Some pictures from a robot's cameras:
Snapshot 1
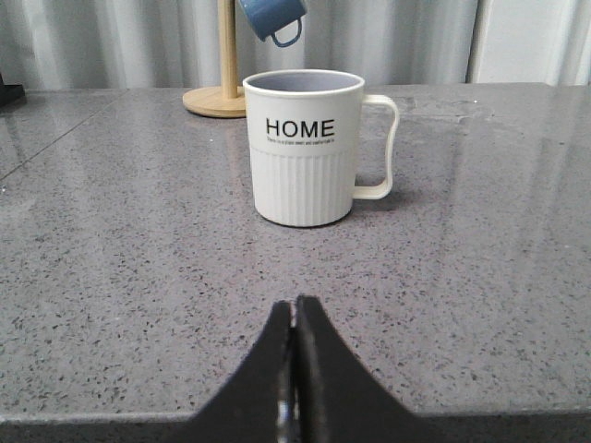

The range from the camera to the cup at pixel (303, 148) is 29.4 cm.
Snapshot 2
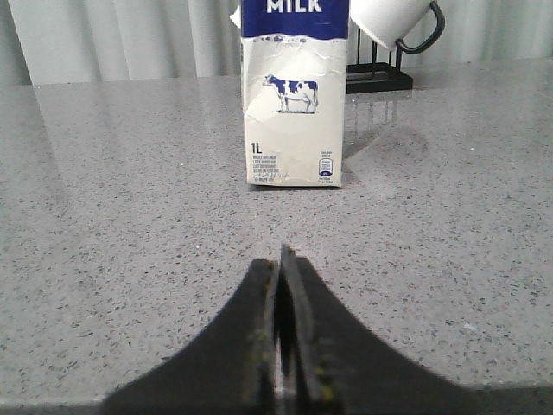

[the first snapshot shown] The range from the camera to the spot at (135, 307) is 24.8 cm.
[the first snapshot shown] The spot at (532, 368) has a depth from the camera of 20.9 cm.
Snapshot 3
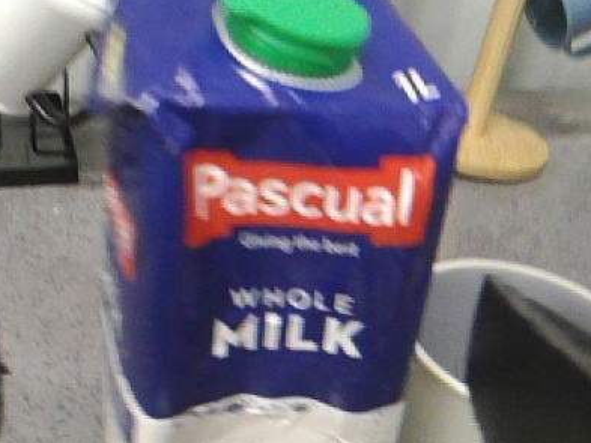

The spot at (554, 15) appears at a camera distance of 58.1 cm.
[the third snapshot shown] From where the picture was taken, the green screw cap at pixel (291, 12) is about 15.7 cm away.
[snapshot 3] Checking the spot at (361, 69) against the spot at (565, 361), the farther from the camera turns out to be the spot at (361, 69).
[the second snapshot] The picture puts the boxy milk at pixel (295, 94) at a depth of 29.9 cm.
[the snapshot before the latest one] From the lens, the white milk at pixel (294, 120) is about 30.7 cm away.
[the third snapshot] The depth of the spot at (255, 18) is 15.4 cm.
